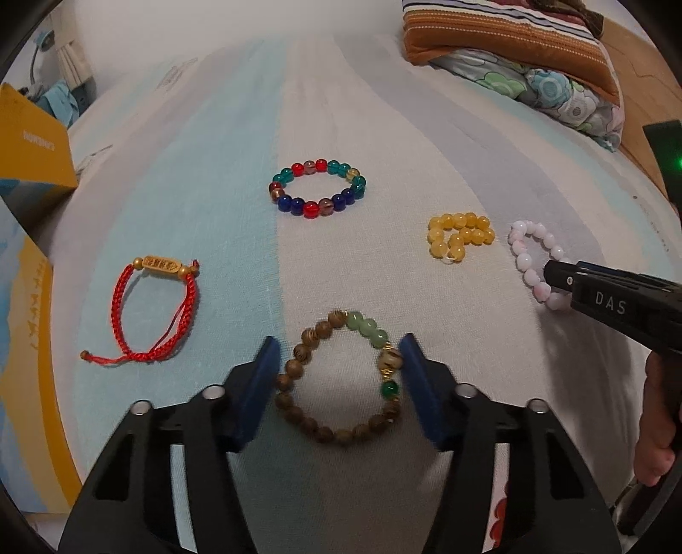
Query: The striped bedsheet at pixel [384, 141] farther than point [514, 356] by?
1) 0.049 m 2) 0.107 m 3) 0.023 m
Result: 2
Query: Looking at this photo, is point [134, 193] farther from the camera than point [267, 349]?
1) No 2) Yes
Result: 2
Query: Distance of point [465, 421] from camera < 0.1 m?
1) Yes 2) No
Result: 1
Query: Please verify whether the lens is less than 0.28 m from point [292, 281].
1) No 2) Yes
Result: 2
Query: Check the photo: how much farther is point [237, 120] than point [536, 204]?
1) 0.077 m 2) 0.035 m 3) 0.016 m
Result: 1
